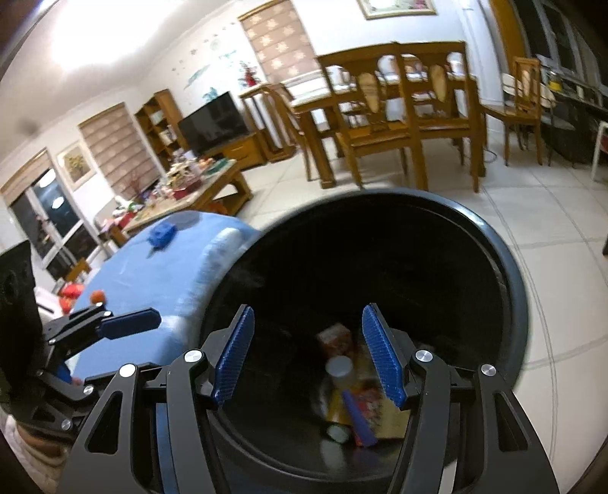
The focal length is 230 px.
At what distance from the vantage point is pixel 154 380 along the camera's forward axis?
62mm

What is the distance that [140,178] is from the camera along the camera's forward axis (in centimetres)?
338.8

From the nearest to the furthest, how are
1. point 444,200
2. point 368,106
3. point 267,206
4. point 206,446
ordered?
point 206,446
point 444,200
point 368,106
point 267,206

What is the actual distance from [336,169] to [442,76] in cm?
144.2

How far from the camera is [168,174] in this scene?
2.18 m

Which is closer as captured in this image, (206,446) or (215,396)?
(206,446)

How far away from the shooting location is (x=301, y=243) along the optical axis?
297mm

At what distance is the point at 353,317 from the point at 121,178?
14.713 feet

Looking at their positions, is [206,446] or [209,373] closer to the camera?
[206,446]

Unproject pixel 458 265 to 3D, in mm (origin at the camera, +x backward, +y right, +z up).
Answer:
(-208, 160, -11)

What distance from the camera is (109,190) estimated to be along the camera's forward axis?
2819 millimetres

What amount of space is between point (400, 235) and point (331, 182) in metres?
1.81

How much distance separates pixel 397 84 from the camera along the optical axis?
1019mm

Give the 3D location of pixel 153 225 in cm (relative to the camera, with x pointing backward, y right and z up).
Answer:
(-52.8, -40.1, 8.0)

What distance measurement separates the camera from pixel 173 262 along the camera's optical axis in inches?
13.03

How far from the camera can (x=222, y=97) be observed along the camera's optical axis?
270.4 centimetres

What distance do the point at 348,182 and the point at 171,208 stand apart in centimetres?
153.4
